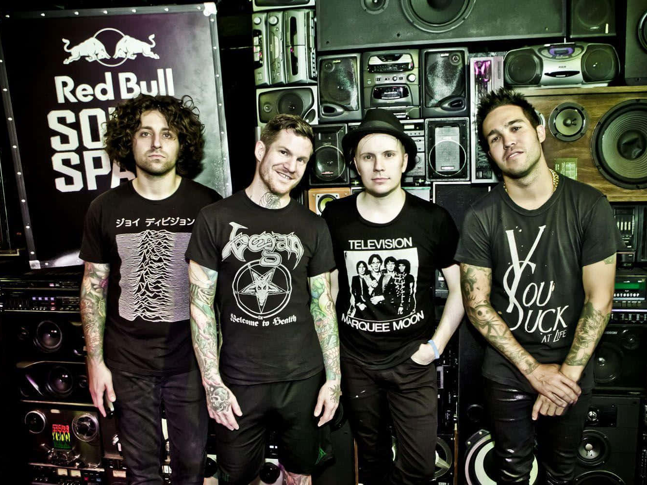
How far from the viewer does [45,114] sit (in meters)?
2.56

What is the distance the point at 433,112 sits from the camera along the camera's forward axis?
8.08 feet

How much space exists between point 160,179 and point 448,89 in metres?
1.70

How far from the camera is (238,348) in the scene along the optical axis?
1699 mm

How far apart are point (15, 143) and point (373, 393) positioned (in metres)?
2.58

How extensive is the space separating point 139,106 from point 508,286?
77.3 inches

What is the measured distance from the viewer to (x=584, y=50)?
2.30 metres

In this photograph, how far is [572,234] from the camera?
1740mm

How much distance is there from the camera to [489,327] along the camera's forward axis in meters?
1.79

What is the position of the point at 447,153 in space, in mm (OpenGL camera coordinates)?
(740, 532, -2413)

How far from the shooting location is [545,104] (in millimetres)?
2270

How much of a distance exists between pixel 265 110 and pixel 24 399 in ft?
7.74

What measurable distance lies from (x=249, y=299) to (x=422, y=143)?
4.73 feet

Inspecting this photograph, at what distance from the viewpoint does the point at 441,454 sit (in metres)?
2.39

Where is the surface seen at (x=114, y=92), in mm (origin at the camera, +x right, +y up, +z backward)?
(-1254, 902, -2514)

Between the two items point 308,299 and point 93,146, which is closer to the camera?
point 308,299

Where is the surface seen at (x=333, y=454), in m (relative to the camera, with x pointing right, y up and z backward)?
(0.06, -1.19, -2.30)

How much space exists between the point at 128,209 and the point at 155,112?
1.65 feet

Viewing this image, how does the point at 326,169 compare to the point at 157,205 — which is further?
the point at 326,169

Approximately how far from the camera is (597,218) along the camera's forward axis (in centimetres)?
172

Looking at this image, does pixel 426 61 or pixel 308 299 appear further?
pixel 426 61
